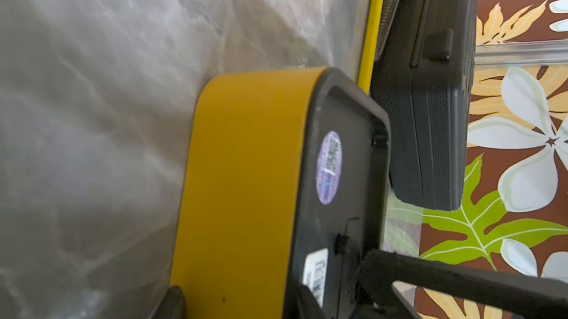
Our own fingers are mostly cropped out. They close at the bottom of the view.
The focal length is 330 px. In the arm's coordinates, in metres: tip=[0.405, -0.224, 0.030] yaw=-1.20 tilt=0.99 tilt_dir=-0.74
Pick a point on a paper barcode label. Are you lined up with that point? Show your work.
Paper barcode label: at (317, 266)
Where the gripper would land if lowered straight down: (180, 281)
Error right in the picture ≈ 0.027 m
Error up in the picture ≈ 0.004 m
Picture right, in the arm's axes = (cos(yaw), sin(yaw)) = (cos(-1.20), sin(-1.20)) = (0.362, -0.932)
Picture up, in the arm's axes = (-sin(yaw), cos(yaw)) = (0.932, 0.362)
Move = error right * picture right + error up * picture up = 0.027 * (0.362, -0.932) + 0.004 * (0.932, 0.362) = (0.014, -0.024) m
Target = tip + move = (0.405, -0.224) + (0.014, -0.024) = (0.419, -0.248) m
Length of the move = sqrt(0.014^2 + (-0.024)^2) = 0.028 m
Lined up (within 0.02 m)? 0.028 >= 0.02, so no
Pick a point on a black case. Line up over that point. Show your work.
Black case: at (421, 80)
Where the gripper would land if lowered straight down: (180, 281)
Error right in the picture ≈ 0.212 m
Error up in the picture ≈ 0.065 m
Picture right, in the arm's axes = (cos(yaw), sin(yaw)) = (cos(-1.20), sin(-1.20)) = (0.362, -0.932)
Picture up, in the arm's axes = (-sin(yaw), cos(yaw)) = (0.932, 0.362)
Move = error right * picture right + error up * picture up = 0.212 * (0.362, -0.932) + 0.065 * (0.932, 0.362) = (0.137, -0.174) m
Target = tip + move = (0.405, -0.224) + (0.137, -0.174) = (0.542, -0.398) m
Length of the move = sqrt(0.137^2 + (-0.174)^2) = 0.221 m
Lined up before moving (within 0.02 m)? 0.221 >= 0.02, so no
